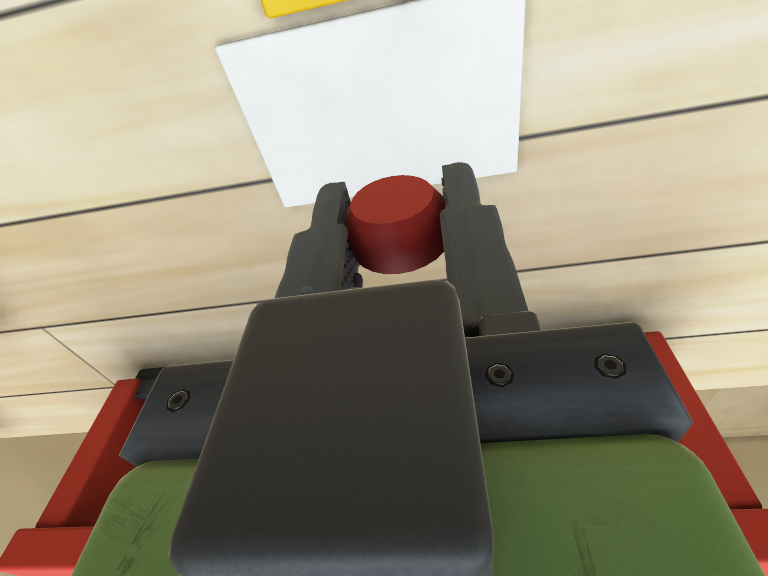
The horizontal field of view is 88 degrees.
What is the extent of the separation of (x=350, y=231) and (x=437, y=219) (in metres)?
0.03

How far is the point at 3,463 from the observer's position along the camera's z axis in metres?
1.39

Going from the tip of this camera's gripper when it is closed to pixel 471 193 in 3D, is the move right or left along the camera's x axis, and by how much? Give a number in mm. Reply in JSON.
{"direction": "right", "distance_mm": 22}

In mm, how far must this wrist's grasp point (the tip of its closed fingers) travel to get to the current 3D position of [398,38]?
83

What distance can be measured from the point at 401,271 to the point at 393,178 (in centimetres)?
3.5

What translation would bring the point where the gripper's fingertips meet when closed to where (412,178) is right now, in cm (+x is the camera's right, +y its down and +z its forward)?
(0.4, -0.5, -1.7)

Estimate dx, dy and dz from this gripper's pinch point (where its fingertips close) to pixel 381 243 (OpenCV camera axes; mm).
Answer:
(-6, 19, -30)

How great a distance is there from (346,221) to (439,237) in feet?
0.10

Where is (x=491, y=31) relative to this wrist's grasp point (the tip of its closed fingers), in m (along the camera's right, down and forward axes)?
(0.042, -0.081, 0.021)

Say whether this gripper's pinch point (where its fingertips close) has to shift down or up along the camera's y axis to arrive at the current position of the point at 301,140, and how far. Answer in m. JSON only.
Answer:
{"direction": "up", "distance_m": 0.047}

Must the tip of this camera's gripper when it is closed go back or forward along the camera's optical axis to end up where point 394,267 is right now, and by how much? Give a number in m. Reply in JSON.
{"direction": "back", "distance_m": 0.025}

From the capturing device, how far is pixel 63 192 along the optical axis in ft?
0.80

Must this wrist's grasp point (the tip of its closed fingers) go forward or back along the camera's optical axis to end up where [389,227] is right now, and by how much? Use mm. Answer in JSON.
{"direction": "back", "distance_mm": 32}

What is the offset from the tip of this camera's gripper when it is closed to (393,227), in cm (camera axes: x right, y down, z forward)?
(-0.3, 1.4, -3.2)

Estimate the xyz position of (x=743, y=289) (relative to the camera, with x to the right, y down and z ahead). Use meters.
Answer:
(0.263, 0.001, 0.290)

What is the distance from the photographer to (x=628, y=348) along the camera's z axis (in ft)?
0.22

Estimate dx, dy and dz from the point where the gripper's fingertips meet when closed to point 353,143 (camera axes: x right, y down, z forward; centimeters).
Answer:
(-2.2, -4.6, 6.0)

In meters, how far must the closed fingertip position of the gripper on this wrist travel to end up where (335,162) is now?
0.08

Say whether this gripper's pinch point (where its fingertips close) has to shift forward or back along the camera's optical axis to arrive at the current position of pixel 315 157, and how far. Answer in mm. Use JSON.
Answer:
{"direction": "forward", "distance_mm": 66}

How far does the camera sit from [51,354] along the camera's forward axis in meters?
0.37
